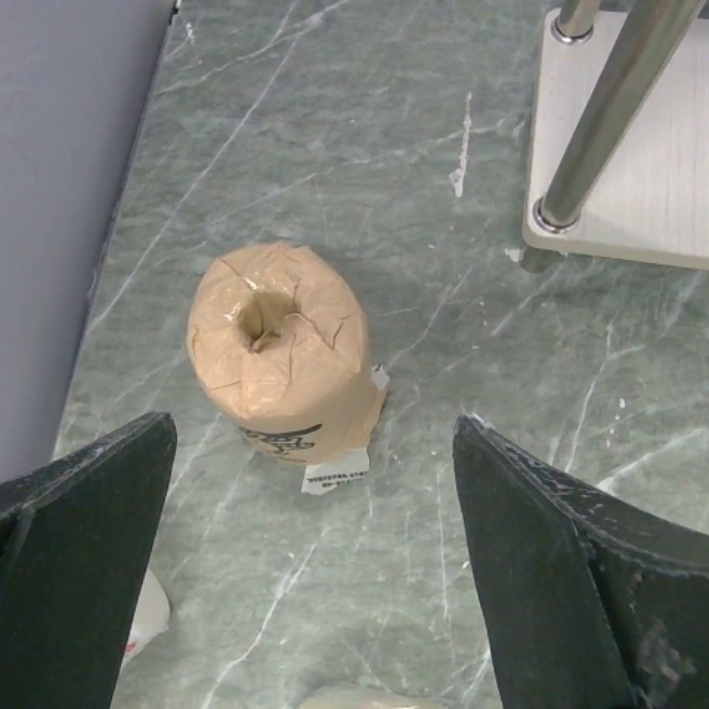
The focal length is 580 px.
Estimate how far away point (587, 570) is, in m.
0.082
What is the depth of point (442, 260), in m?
0.447
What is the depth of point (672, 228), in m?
0.372
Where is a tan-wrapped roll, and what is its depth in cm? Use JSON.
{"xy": [279, 338], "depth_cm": 33.4}
